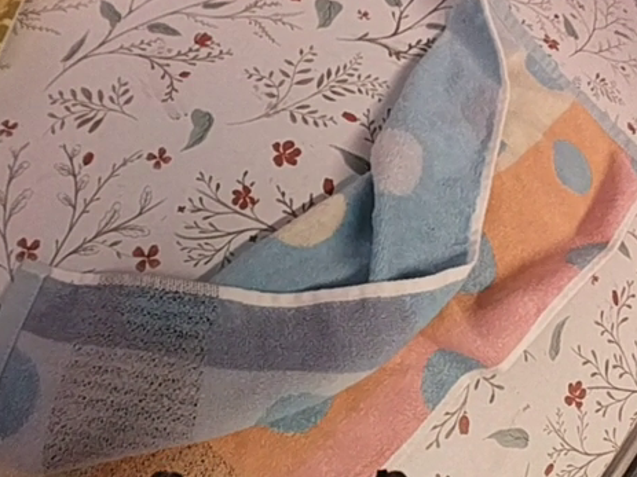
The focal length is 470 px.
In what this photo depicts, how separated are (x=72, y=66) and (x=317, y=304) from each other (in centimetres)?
19.8

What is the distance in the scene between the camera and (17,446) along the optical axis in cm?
16.2

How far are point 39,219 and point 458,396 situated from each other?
0.237 meters

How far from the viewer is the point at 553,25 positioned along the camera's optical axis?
1.212 ft

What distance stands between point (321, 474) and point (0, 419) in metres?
0.151

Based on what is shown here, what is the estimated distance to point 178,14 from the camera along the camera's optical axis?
26.8cm

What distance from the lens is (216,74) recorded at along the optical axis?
10.19 inches

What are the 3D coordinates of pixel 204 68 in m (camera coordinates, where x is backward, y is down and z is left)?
(-0.258, -0.101, 0.066)

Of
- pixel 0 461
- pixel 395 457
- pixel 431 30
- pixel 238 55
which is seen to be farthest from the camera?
pixel 431 30

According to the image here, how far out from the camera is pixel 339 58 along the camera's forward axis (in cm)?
28.5

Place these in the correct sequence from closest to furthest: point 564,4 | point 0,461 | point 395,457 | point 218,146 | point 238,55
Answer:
1. point 0,461
2. point 395,457
3. point 218,146
4. point 238,55
5. point 564,4

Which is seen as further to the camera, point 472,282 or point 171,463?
point 472,282

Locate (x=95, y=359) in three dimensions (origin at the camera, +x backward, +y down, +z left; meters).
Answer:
(-0.184, 0.053, 0.097)

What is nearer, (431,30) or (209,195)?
(209,195)

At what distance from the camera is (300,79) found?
272 millimetres

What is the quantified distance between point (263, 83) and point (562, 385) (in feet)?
0.836

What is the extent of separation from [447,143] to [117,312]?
0.645ft

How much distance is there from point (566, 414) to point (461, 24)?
0.274 m

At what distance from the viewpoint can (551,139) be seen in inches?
12.16

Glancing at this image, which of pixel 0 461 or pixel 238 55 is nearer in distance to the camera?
pixel 0 461

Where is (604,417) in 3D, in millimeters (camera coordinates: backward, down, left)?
(-253, 113, -189)

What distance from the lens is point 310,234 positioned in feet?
0.750

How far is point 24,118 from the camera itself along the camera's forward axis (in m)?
0.221
